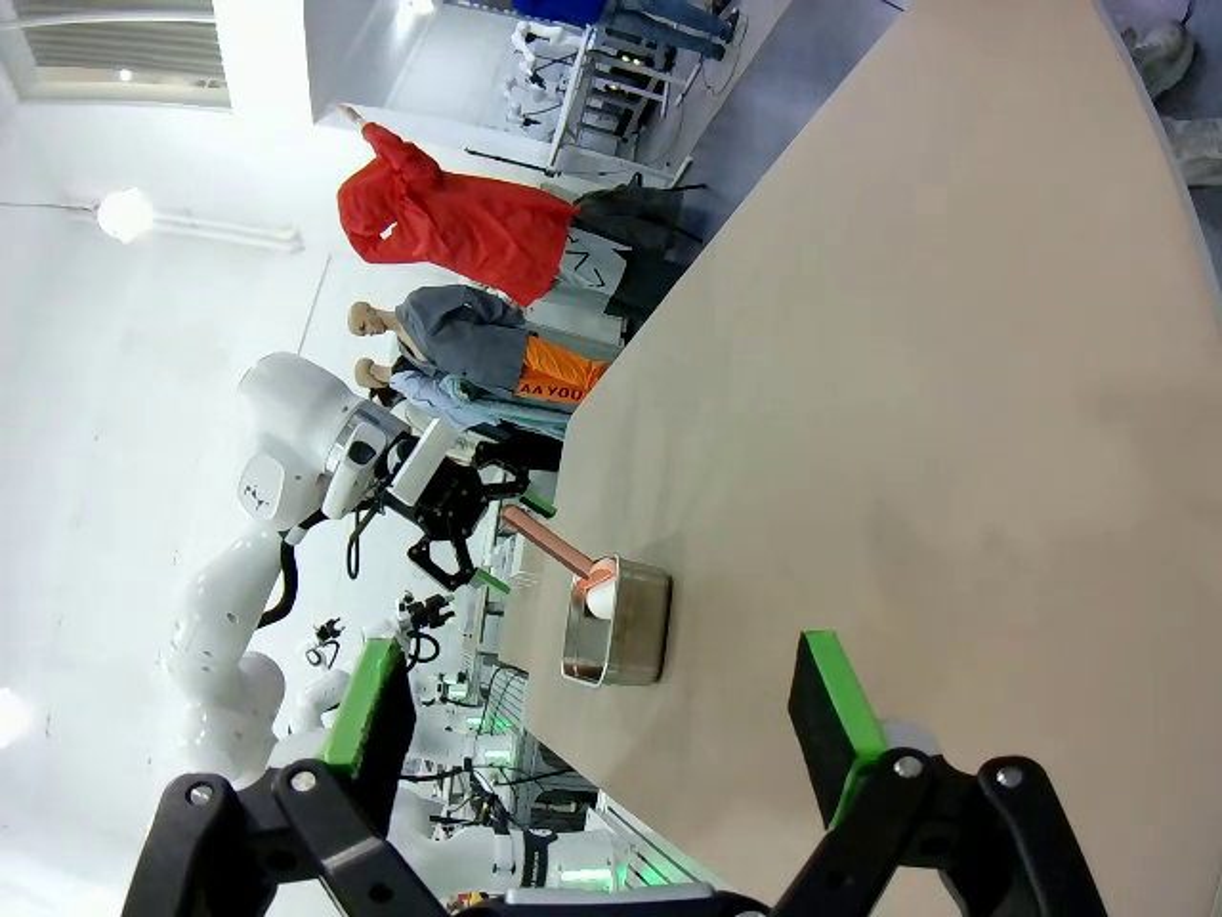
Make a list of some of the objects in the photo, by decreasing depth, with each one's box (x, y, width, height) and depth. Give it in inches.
grey blazer: [395, 285, 134, 107], 136.8 in
mannequin: [348, 285, 259, 120], 136.8 in
red jacket: [338, 124, 239, 184], 90.1 in
metal container: [561, 556, 109, 132], 23.4 in

